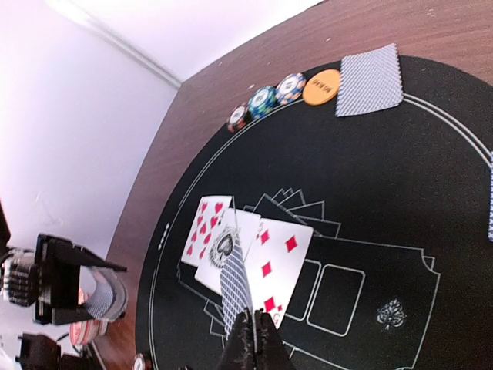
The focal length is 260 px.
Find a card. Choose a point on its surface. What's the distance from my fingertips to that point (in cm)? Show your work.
Where the fingertips would meet: at (254, 322), depth ≈ 9.2 cm
Card: at (211, 208), depth ≈ 30.6 cm
Forward = object depth - fingertip depth = 30.6 - 9.2 = 21.4 cm
Right of the fingertips ≈ -4.8 cm
Down from the fingertips ≈ -2.4 cm
Distance = √(forward² + right² + down²) = √(21.4² + (-4.8)² + (-2.4)²) = 22.1 cm
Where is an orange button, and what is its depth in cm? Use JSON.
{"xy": [322, 88], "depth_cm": 26.0}
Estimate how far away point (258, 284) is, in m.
0.21
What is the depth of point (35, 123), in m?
0.48
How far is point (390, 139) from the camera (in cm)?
18.3
